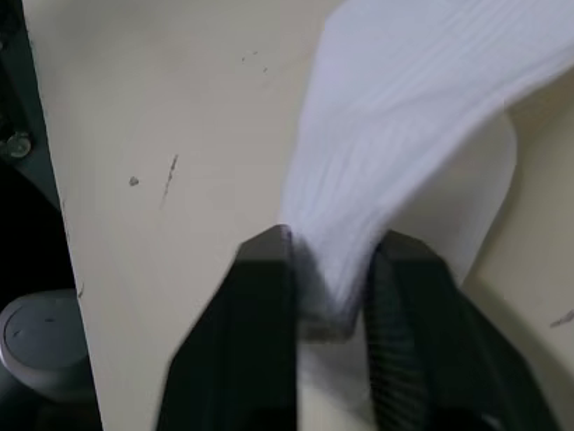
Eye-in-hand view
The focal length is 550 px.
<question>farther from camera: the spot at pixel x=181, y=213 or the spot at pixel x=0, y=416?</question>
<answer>the spot at pixel x=0, y=416</answer>
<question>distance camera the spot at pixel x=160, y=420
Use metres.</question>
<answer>0.064 meters</answer>
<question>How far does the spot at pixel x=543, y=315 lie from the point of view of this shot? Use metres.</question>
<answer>0.098 meters</answer>
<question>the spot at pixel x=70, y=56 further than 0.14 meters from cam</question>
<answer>yes</answer>
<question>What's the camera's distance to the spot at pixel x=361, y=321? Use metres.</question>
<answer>0.095 meters</answer>
